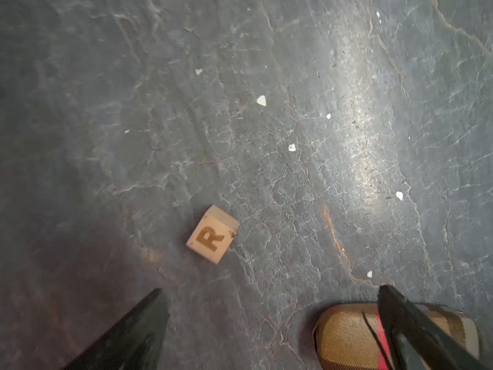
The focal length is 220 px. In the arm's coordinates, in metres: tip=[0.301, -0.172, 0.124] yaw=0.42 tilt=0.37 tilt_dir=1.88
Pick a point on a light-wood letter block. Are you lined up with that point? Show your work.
Light-wood letter block: at (211, 238)
Where the gripper would land: (267, 218)
Offset right in the image ≈ -0.045 m
Offset up in the image ≈ -0.006 m
Image right, in the arm's axes = (cos(yaw), sin(yaw)) = (cos(0.42), sin(0.42)) = (0.913, 0.408)
Image up, in the arm's axes = (-sin(yaw), cos(yaw)) = (-0.408, 0.913)
Move = offset right · image right + offset up · image up = -0.045 · (0.913, 0.408) + (-0.006) · (-0.408, 0.913) = (-0.039, -0.024) m
New position = tip + move = (0.301, -0.172) + (-0.039, -0.024) = (0.262, -0.196) m
Length of the move = √((-0.039)² + (-0.024)²) = 0.046 m
Lined up (within 0.02 m)? 0.046 ≥ 0.02, so no
